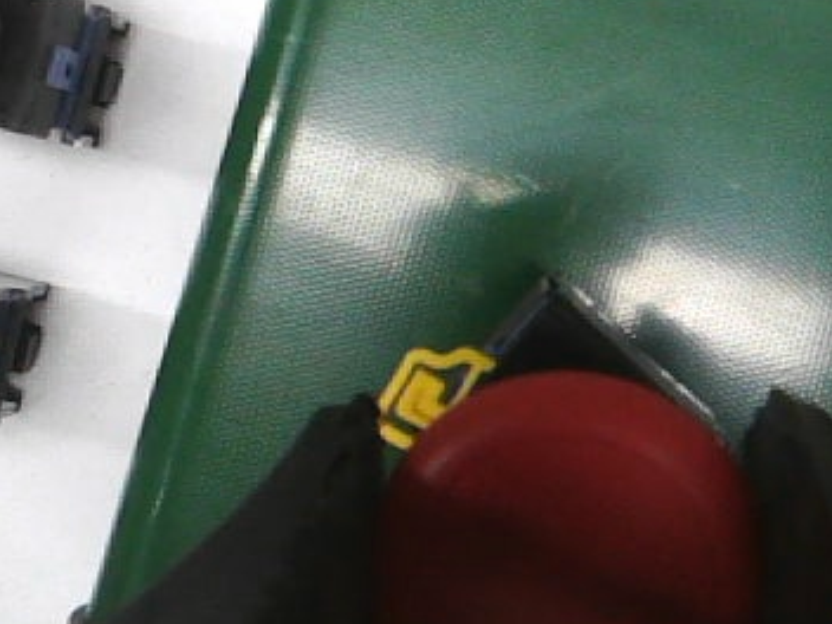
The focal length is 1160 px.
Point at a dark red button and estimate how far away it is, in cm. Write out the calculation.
Pixel: (568, 568)
Endpoints: (379, 575), (757, 575)
Apparent size = 757 - 379 = 378 px
Actual size ≈ 3.8 cm
Distance = focal length * actual size / apparent size = 1160 * 3.8 / 378 = 11.7 cm
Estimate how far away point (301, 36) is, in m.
0.186
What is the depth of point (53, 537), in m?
0.252
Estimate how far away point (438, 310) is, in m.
0.184
